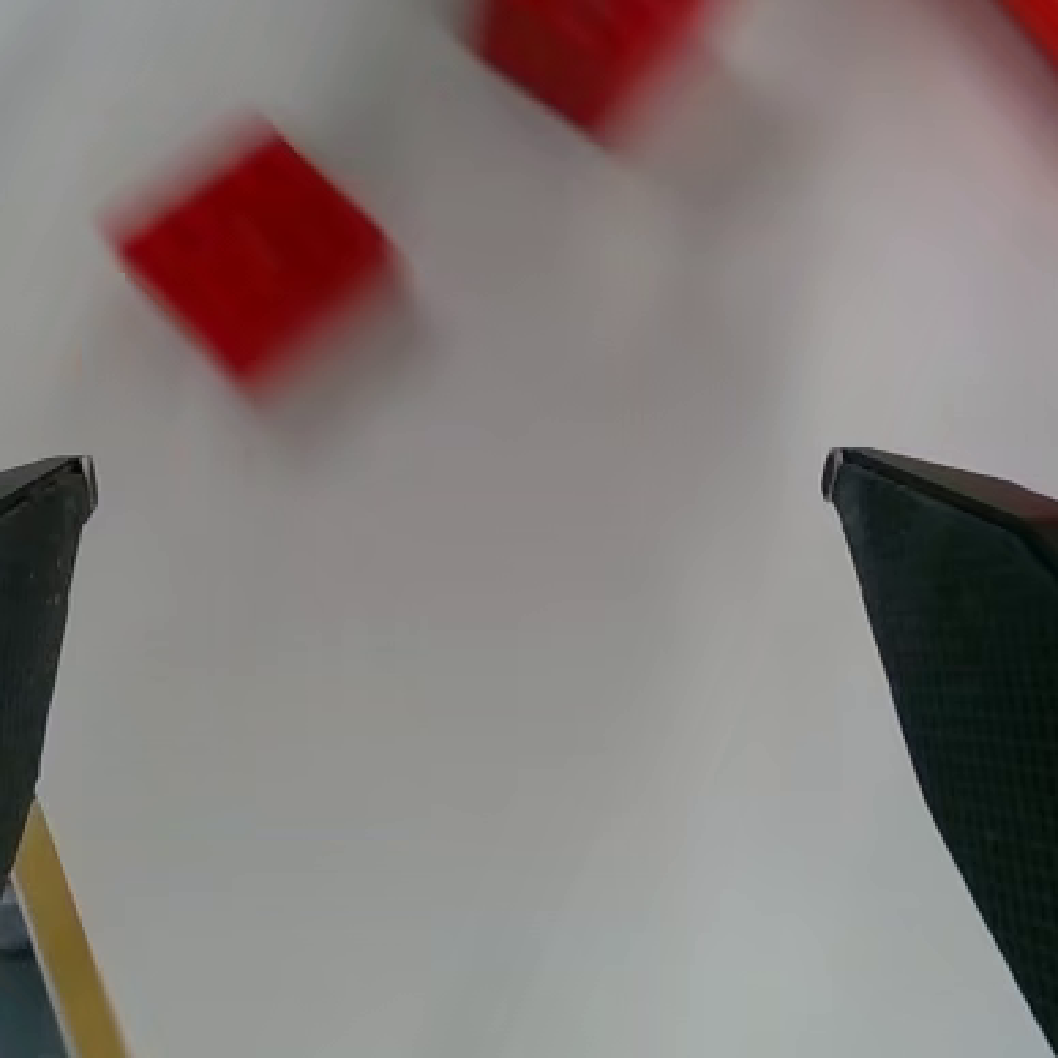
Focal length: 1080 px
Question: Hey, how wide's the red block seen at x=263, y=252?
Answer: ~3.0 centimetres

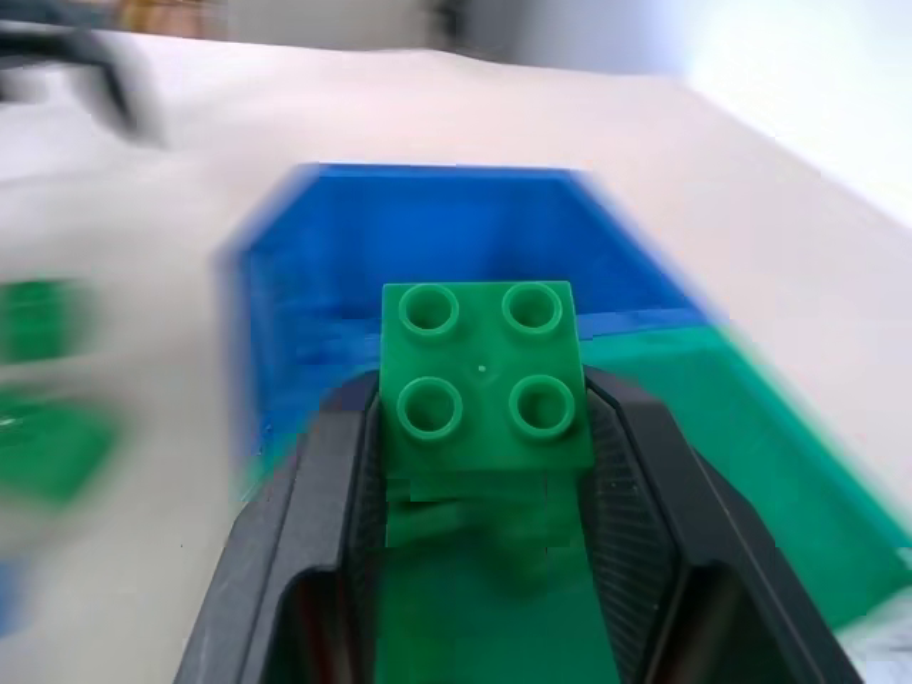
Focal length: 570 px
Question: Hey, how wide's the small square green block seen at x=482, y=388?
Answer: ~3.0 centimetres

